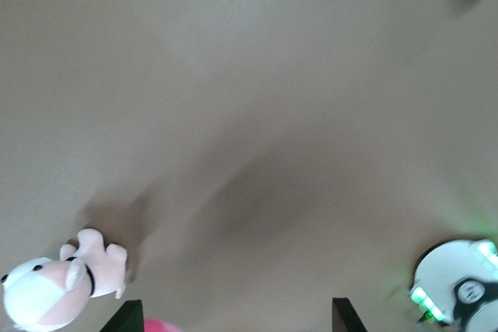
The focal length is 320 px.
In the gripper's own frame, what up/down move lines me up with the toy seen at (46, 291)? down 11.8 centimeters
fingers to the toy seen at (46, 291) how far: 40.9 centimeters
